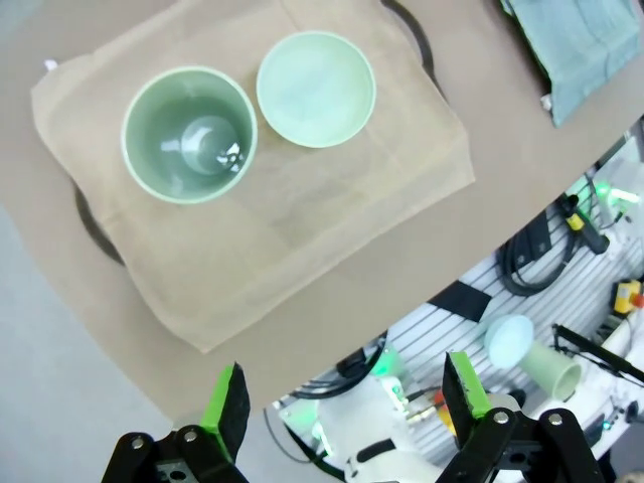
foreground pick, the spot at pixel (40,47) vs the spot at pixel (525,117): the spot at pixel (40,47)
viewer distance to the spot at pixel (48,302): 43.8 in
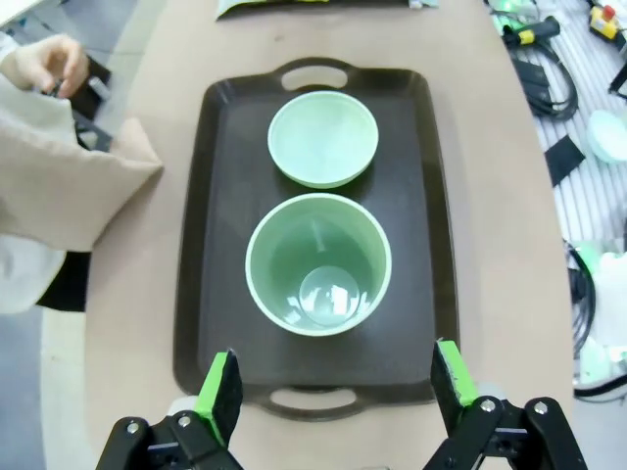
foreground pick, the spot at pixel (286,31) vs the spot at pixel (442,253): the spot at pixel (442,253)
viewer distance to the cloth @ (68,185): 12.7 in
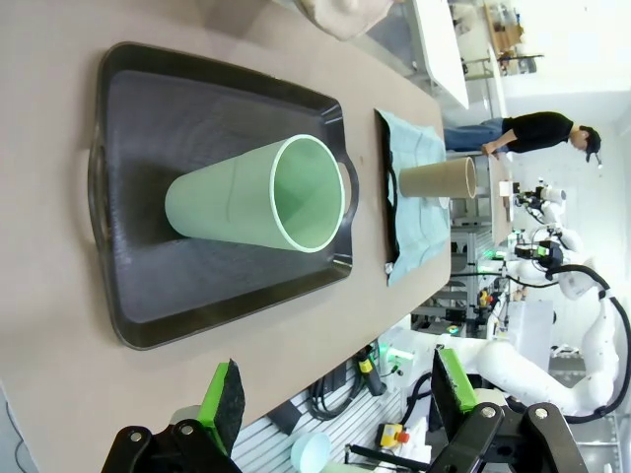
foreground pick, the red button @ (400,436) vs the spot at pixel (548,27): the red button @ (400,436)
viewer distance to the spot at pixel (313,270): 20.9 in
